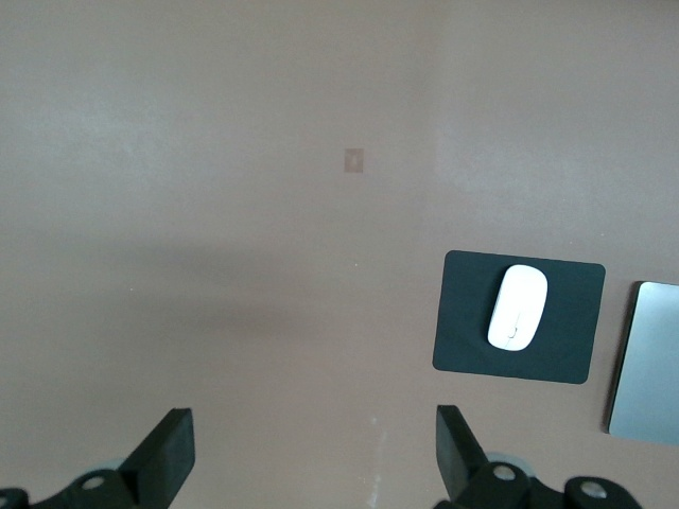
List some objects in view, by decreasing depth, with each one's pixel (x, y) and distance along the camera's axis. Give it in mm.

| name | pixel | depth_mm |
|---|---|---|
| black mouse pad | [561, 349] | 541 |
| silver laptop | [646, 398] | 537 |
| white computer mouse | [521, 299] | 514 |

